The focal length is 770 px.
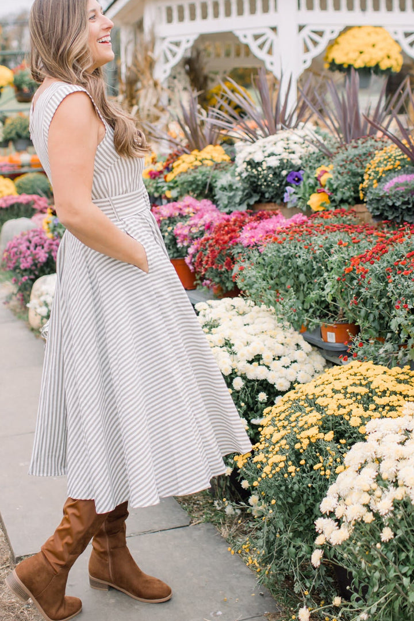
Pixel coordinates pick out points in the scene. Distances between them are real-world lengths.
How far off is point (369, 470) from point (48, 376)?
997 mm

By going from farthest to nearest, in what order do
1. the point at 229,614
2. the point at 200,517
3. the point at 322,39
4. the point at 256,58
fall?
the point at 256,58 → the point at 322,39 → the point at 200,517 → the point at 229,614

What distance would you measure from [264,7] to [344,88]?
19.7 ft

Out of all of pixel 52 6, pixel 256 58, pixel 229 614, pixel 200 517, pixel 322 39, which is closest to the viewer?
pixel 52 6

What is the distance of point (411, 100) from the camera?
4025 millimetres

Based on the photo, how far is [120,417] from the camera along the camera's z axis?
2162mm

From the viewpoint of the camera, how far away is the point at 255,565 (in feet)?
8.82

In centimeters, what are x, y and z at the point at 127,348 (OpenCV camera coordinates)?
(-22, 11, 216)

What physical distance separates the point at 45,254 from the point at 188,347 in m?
4.26

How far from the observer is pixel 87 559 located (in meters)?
2.86

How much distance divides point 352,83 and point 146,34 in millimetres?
5726

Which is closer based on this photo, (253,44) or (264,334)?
(264,334)

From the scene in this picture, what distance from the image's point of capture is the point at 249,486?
111 inches

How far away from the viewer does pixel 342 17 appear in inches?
365

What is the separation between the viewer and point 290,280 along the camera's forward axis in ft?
11.2

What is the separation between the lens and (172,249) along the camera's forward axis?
16.8 feet

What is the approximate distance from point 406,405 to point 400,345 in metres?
0.67

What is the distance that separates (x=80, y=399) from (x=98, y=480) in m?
0.23

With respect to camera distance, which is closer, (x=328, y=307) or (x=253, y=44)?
(x=328, y=307)

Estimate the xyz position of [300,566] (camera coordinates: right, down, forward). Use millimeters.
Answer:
(292, 804, 2479)

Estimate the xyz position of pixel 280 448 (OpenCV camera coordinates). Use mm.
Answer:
(234, 439, 2486)

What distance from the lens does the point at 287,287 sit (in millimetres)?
3443

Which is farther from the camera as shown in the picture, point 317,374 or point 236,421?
point 317,374
